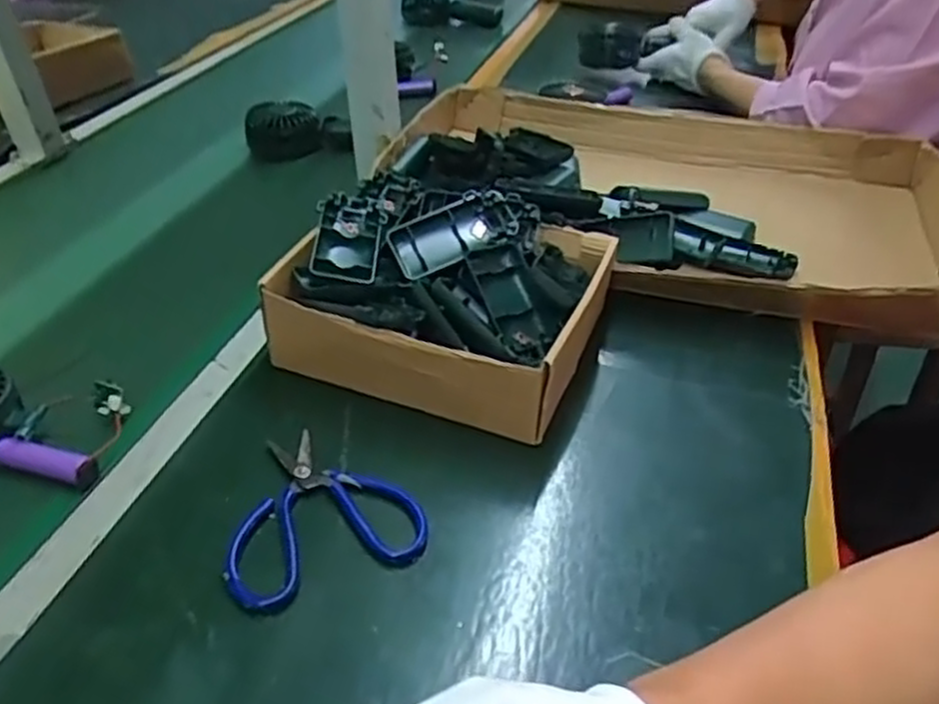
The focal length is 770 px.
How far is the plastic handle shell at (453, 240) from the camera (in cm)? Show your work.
Edges: (395, 258), (510, 206)
Physical size across the line of sight ≈ 9.6 cm
Size in pixels = √((510 - 395)² + (258 - 206)²) = 126 px
Distance from the camera = focal length · physical size / size in pixels = 770 · 9.6 / 126 = 58.7 cm
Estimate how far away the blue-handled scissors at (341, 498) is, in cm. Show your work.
Edges: (232, 538), (428, 538)
Physical size across the line of sight ≈ 11.7 cm
Size in pixels = 428 - 232 = 196 px
Distance from the camera = focal length · physical size / size in pixels = 770 · 11.7 / 196 = 46.0 cm
